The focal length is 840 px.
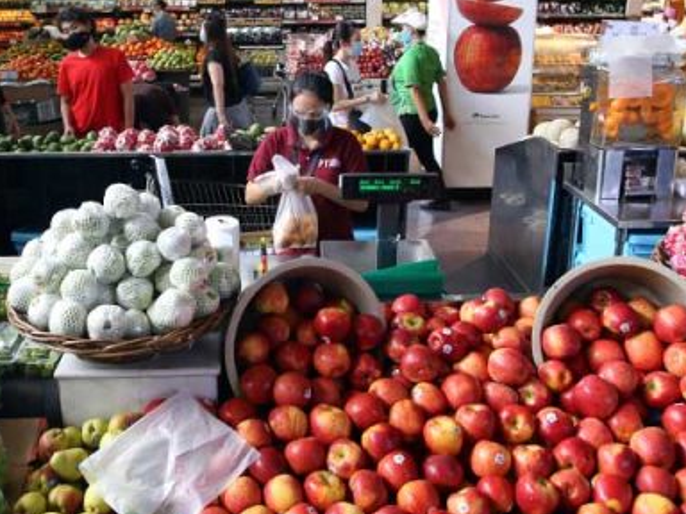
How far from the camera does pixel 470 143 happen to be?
25.0 ft

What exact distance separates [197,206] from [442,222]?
116 inches

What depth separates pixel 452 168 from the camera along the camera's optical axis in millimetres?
7692

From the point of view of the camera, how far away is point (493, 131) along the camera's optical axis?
7.58m

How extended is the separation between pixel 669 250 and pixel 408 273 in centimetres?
80

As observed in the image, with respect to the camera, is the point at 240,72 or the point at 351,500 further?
the point at 240,72

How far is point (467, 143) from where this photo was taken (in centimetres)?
762

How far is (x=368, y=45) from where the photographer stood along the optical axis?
9.08 m

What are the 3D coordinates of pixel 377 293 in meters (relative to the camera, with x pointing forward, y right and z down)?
(2.64, 0.11, 0.12)

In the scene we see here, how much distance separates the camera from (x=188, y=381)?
2139 millimetres

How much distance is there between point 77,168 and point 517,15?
13.0ft

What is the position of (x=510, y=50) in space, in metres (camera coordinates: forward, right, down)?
(7.31, 1.45, -1.79)

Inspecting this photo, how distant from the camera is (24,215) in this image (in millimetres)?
5429

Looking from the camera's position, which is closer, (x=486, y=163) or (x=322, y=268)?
(x=322, y=268)

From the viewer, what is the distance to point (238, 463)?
193 centimetres

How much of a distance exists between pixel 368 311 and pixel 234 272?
0.38 metres

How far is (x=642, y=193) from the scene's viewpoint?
3.91 m

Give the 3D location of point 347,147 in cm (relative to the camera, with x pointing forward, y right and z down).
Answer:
(366, 2, -48)

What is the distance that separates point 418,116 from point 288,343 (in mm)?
5052

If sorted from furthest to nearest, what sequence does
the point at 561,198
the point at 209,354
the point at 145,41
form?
1. the point at 145,41
2. the point at 561,198
3. the point at 209,354

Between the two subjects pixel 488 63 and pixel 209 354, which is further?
pixel 488 63

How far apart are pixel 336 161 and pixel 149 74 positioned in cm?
634

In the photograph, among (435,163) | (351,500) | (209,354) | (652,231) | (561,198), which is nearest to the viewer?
(351,500)
